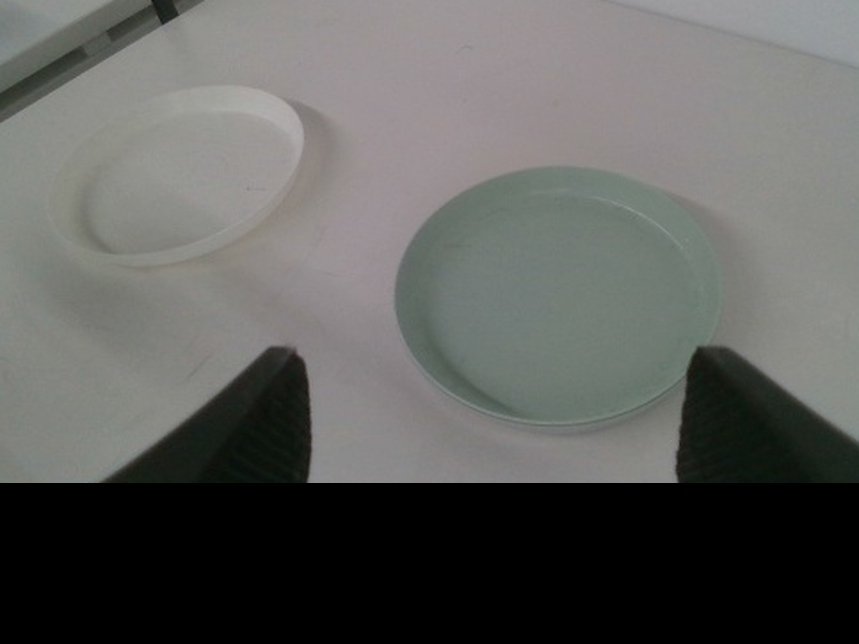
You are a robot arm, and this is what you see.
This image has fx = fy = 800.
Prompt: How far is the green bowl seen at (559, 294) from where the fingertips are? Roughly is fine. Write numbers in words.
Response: Three hundred sixty-two millimetres.

